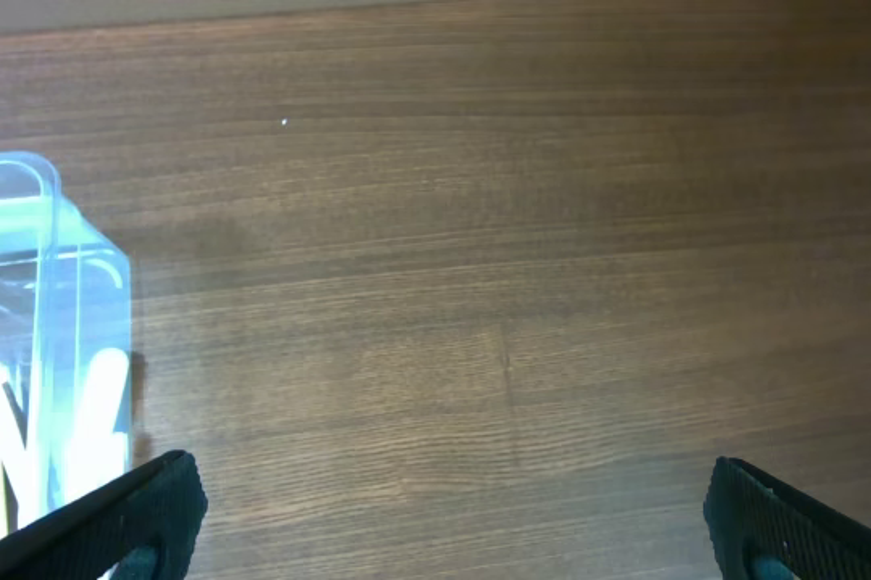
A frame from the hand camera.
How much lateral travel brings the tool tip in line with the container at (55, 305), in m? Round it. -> It comes to 0.19 m left.
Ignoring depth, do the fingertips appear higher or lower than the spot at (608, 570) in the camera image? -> The fingertips are higher in the camera image.
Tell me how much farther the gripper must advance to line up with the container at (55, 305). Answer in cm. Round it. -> Still 15 cm.
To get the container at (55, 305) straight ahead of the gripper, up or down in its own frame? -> Go down.
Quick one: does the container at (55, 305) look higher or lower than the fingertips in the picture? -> The container at (55, 305) is higher in the picture.
